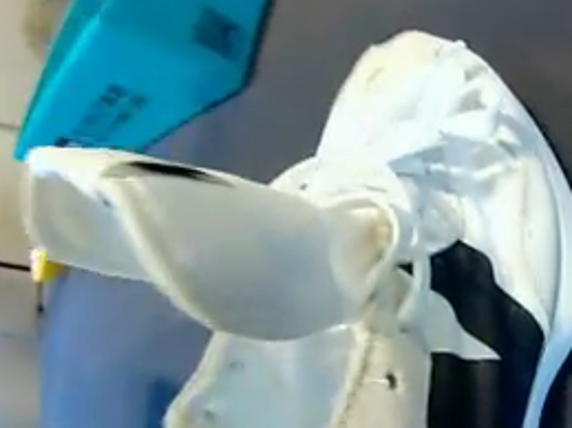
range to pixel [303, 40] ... 0.350 m
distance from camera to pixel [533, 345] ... 0.130 m
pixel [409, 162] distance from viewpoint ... 0.136 m
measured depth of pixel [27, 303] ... 1.661 m
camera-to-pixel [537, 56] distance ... 0.200 m
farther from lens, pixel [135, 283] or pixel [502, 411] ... Pixel [135, 283]
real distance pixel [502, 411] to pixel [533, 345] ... 0.026 m
